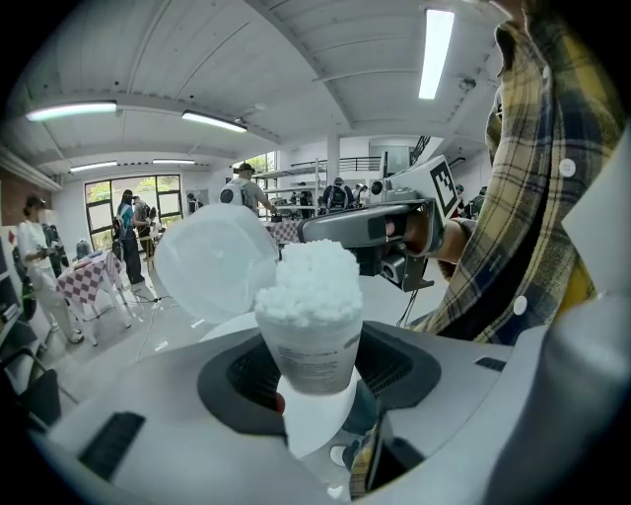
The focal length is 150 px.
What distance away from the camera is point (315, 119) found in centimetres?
251.4

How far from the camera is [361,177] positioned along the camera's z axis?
7950 mm

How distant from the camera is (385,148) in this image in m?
7.223

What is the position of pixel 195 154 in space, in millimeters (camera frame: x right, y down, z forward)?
(-3295, -2652, 2961)

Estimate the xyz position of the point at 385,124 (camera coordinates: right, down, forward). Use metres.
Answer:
(1.426, -2.624, 2.365)

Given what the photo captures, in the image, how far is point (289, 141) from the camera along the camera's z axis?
3.289 m

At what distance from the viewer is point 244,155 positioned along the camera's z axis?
400.0 centimetres

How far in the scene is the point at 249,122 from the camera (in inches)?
94.63

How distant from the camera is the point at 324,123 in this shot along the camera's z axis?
2.679 metres

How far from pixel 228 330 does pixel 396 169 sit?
974.8 centimetres

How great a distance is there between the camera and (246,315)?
54.3 cm

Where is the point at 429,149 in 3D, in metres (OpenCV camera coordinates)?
(3.164, -2.881, 3.112)

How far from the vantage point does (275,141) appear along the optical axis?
3230mm
